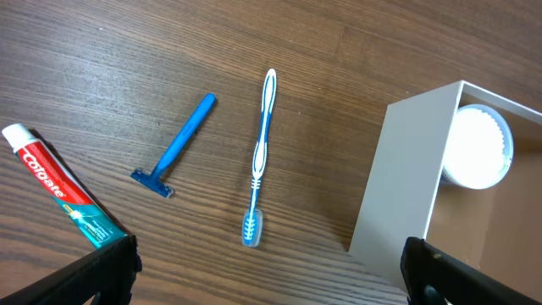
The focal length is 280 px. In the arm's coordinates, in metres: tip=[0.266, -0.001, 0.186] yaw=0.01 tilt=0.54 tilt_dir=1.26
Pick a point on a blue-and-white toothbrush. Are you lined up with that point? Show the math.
Blue-and-white toothbrush: at (252, 220)
Going straight down, the gripper lands at: (234, 195)
Offset right in the picture ≈ 0.017 m
Offset up in the picture ≈ -0.024 m
Picture right, in the arm's axes = (cos(yaw), sin(yaw)) = (cos(0.01), sin(0.01)) = (1.000, 0.010)
Picture up, in the arm's axes = (-sin(yaw), cos(yaw)) = (-0.010, 1.000)
Move = offset right × picture right + offset up × picture up = 0.017 × (1.000, 0.010) + (-0.024) × (-0.010, 1.000) = (0.017, -0.024) m
Goal = tip + move = (0.266, -0.001) + (0.017, -0.024) = (0.283, -0.025) m
Length of the move = √(0.017² + (-0.024)²) = 0.029 m
Lined up (within 0.02 m)? 0.029 ≥ 0.02, so no
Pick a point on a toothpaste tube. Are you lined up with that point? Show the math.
Toothpaste tube: at (91, 219)
Going straight down, the gripper lands at: (234, 195)
Offset right in the picture ≈ -0.132 m
Offset up in the picture ≈ -0.022 m
Picture right, in the arm's axes = (cos(yaw), sin(yaw)) = (cos(0.01), sin(0.01)) = (1.000, 0.010)
Picture up, in the arm's axes = (-sin(yaw), cos(yaw)) = (-0.010, 1.000)
Move = offset right × picture right + offset up × picture up = -0.132 × (1.000, 0.010) + (-0.022) × (-0.010, 1.000) = (-0.132, -0.023) m
Goal = tip + move = (0.266, -0.001) + (-0.132, -0.023) = (0.134, -0.024) m
Length of the move = √((-0.132)² + (-0.023)²) = 0.134 m
Lined up (within 0.02 m)? 0.134 ≥ 0.02, so no
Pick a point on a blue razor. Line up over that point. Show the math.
Blue razor: at (149, 180)
Going straight down, the gripper lands at: (234, 195)
Offset right in the picture ≈ -0.083 m
Offset up in the picture ≈ 0.015 m
Picture right, in the arm's axes = (cos(yaw), sin(yaw)) = (cos(0.01), sin(0.01)) = (1.000, 0.010)
Picture up, in the arm's axes = (-sin(yaw), cos(yaw)) = (-0.010, 1.000)
Move = offset right × picture right + offset up × picture up = -0.083 × (1.000, 0.010) + 0.015 × (-0.010, 1.000) = (-0.083, 0.014) m
Goal = tip + move = (0.266, -0.001) + (-0.083, 0.014) = (0.183, 0.013) m
Length of the move = √((-0.083)² + 0.014²) = 0.084 m
Lined up to begin with (within 0.02 m)? 0.084 ≥ 0.02, so no
